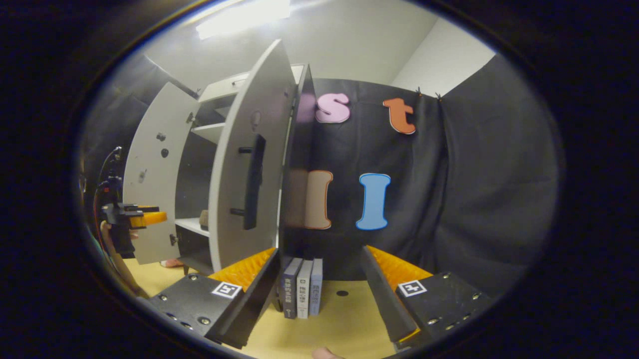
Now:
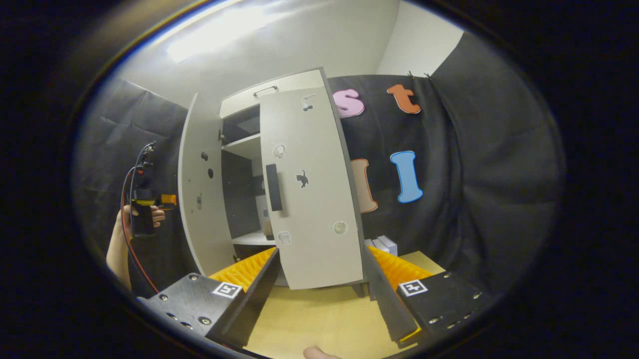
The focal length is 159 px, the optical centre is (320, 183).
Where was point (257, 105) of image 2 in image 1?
[234, 95]
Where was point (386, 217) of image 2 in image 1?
[337, 239]
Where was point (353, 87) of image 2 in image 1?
[346, 92]
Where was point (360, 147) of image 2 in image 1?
[330, 158]
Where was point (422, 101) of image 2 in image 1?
[420, 122]
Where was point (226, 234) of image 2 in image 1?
[171, 213]
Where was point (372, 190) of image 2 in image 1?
[329, 207]
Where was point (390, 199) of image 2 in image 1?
[347, 221]
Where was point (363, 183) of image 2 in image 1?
[320, 198]
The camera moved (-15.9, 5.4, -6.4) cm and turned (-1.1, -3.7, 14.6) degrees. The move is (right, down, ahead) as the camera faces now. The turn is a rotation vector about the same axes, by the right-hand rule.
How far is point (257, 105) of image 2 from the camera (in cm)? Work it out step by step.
Match in image 1: (234, 95)
Lens distortion: too large to triangulate
Depth ~ 57.6 cm
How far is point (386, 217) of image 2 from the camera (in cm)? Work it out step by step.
Match in image 1: (337, 239)
Lens distortion: too large to triangulate
Depth ~ 79.7 cm
